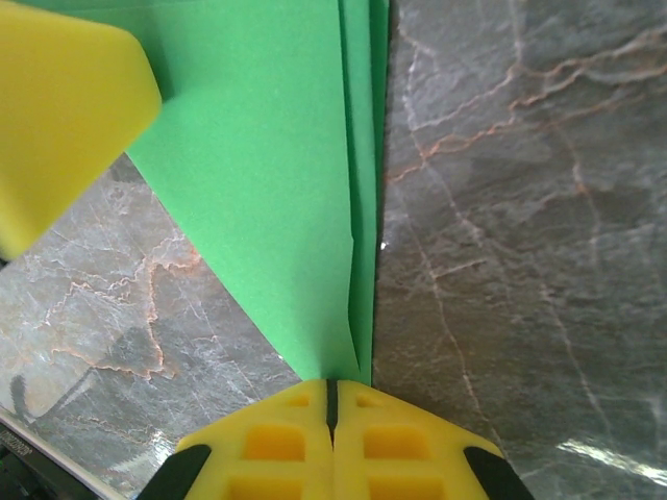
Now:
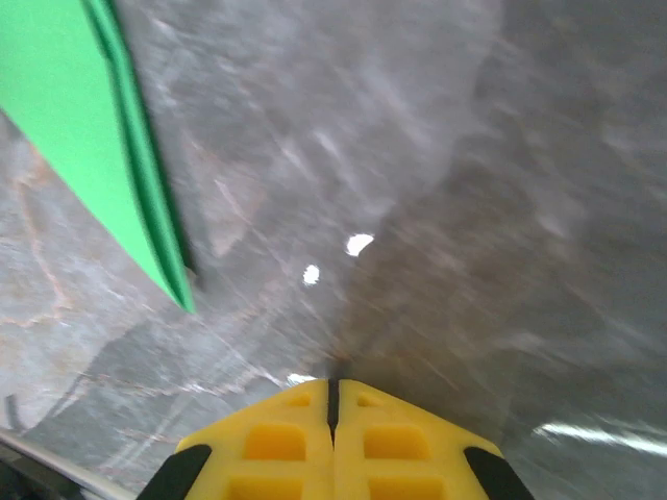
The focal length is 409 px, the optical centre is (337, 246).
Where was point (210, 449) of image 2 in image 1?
on the gripper
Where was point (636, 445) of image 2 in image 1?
out of view
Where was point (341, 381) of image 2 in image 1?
on the gripper
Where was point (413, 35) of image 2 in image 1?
out of view
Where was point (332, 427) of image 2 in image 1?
on the gripper
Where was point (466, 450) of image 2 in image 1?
on the gripper
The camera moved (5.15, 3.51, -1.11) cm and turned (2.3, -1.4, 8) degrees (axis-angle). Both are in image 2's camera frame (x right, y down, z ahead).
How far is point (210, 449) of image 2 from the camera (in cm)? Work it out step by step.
In image 1: it moves with the camera, so can't triangulate
Depth by eye ≈ 6.2 cm
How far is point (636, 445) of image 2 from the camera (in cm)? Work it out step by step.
In image 1: out of view, so can't triangulate
Depth by eye ≈ 6.4 cm
